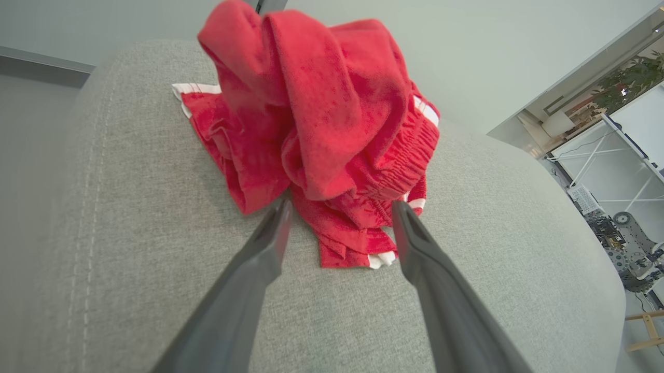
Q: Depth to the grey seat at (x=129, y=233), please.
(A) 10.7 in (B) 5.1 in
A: (B)
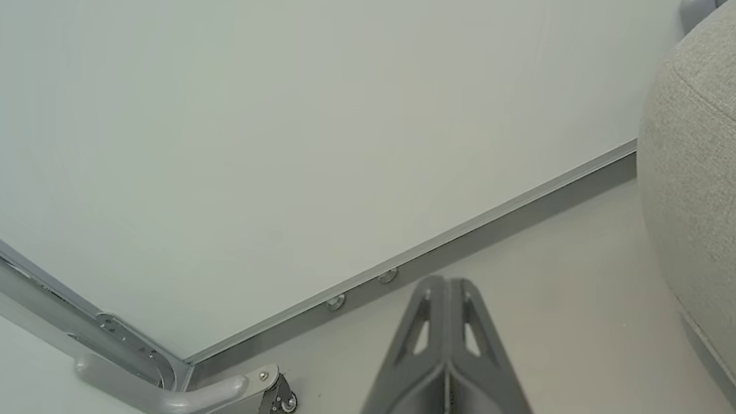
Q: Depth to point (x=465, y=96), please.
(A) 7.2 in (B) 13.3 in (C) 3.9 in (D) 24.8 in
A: (D)
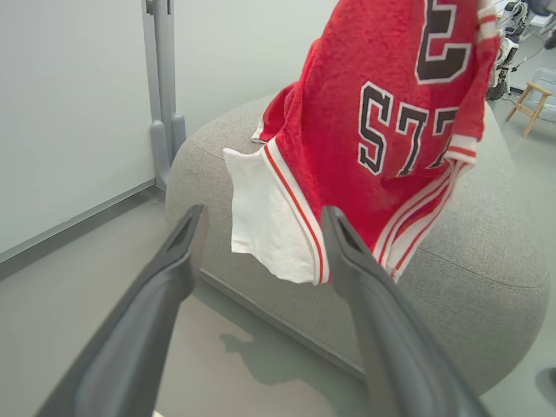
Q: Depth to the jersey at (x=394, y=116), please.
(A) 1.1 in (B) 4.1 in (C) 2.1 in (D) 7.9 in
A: (D)
